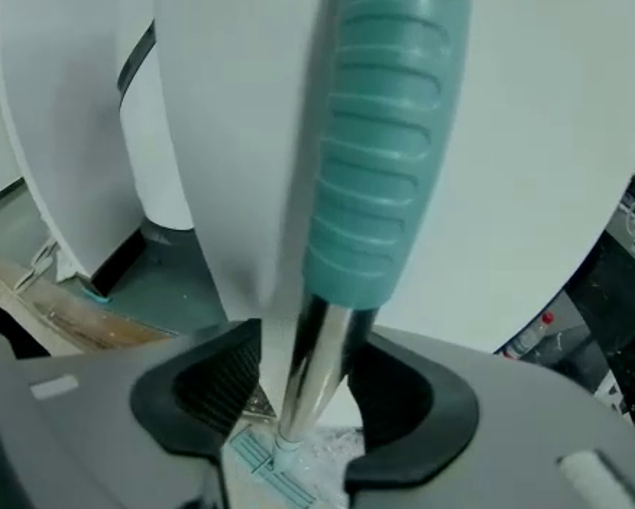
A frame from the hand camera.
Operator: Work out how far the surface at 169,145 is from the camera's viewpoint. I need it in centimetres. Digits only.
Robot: 44.5
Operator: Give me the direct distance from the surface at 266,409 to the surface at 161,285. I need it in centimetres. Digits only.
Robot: 58.8
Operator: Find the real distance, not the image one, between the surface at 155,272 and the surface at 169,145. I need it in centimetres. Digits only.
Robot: 56.4
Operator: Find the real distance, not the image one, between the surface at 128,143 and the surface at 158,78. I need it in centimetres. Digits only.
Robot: 24.6
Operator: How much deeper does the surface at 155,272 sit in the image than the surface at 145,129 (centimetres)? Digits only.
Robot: 35.3
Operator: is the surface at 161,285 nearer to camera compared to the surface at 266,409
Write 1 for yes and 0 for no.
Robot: 0
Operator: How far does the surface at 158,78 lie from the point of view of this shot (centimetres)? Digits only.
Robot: 33.3
